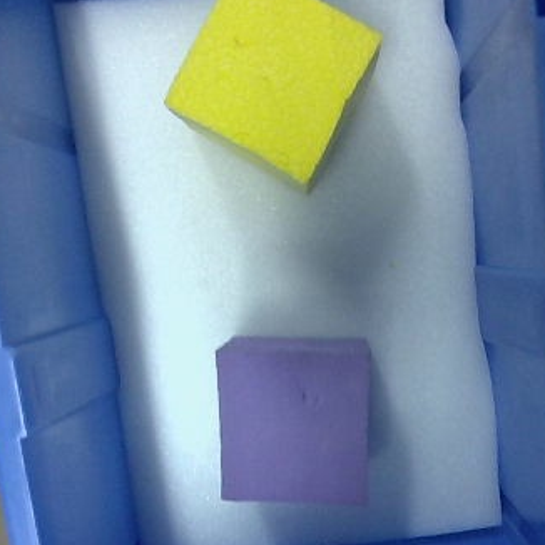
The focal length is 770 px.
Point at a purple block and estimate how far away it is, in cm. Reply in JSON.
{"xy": [293, 392], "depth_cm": 29.4}
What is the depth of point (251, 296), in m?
0.348
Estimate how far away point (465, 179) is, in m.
0.338
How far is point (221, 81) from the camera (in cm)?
27.8
